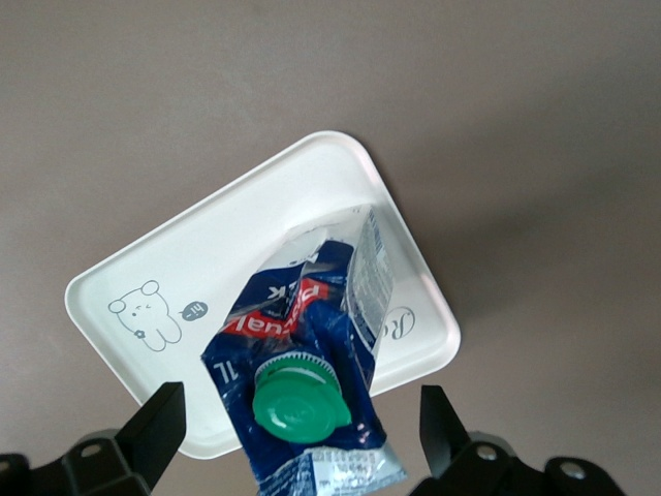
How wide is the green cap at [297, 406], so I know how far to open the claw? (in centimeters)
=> Around 3.1 cm
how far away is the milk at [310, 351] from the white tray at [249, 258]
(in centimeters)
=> Around 20.7 cm
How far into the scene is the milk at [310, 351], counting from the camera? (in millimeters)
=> Around 138 mm
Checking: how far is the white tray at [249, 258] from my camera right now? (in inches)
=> Around 13.1 in
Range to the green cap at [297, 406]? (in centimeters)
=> Around 13.3 cm
